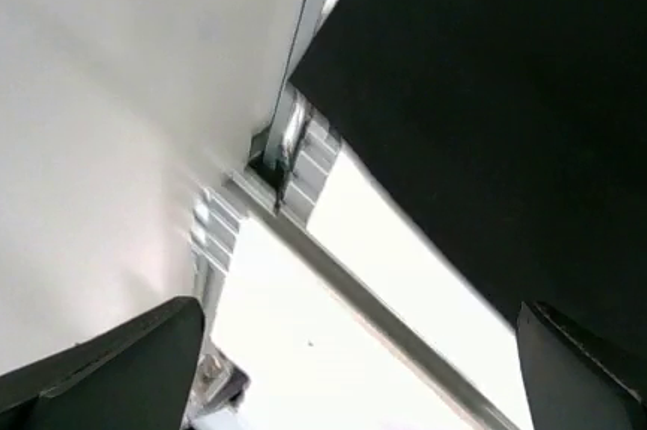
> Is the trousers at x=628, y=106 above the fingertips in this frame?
yes
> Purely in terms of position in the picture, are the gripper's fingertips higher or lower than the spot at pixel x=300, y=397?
higher
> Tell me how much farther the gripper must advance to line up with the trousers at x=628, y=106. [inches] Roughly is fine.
approx. 2 in
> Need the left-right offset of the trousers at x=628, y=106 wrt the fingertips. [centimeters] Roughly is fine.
right: 8 cm
